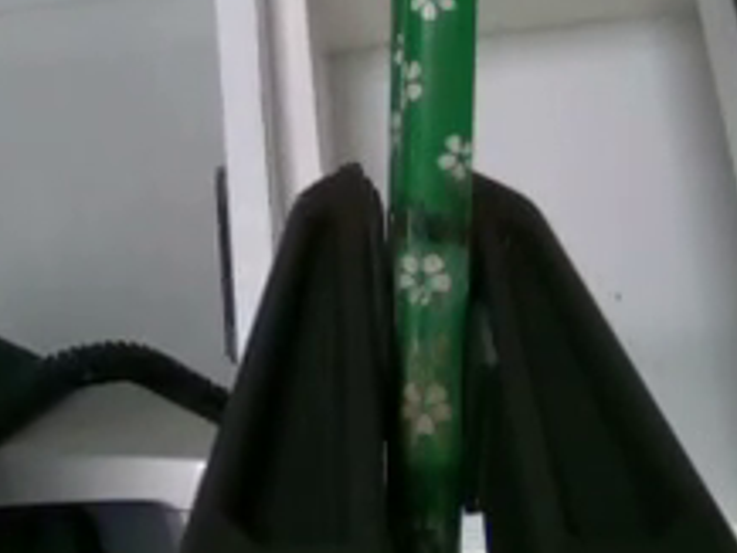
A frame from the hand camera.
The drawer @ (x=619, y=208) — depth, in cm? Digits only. 59.9
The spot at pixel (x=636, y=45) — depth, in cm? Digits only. 62.1
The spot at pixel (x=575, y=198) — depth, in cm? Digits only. 60.2
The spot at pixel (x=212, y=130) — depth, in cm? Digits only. 101.4
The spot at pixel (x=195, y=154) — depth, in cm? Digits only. 101.1
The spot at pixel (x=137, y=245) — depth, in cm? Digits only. 99.5
